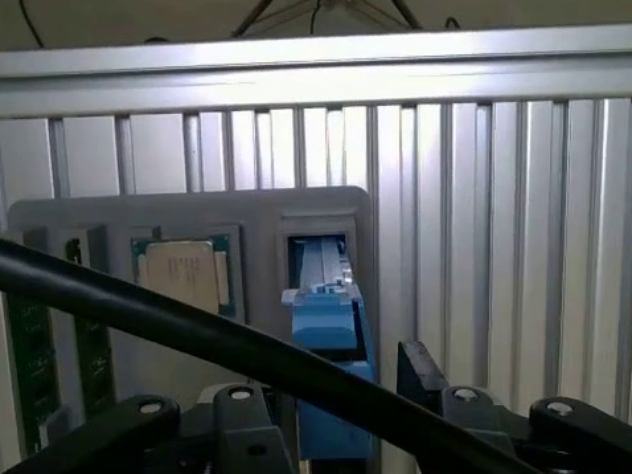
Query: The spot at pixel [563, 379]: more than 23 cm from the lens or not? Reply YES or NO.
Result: YES
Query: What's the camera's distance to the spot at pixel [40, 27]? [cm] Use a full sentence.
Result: The depth of the spot at pixel [40, 27] is 111.0 cm.
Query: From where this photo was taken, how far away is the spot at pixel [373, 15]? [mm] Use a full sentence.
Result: Looking through the camera, the spot at pixel [373, 15] is about 1015 mm away.
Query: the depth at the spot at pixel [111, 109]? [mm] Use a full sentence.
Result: The camera is separated from the spot at pixel [111, 109] by 287 mm.
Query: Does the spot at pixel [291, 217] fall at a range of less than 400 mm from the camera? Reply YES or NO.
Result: YES
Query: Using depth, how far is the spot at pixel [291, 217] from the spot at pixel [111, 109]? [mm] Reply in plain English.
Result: Straight-line distance, the spot at pixel [291, 217] to the spot at pixel [111, 109]: 120 mm.
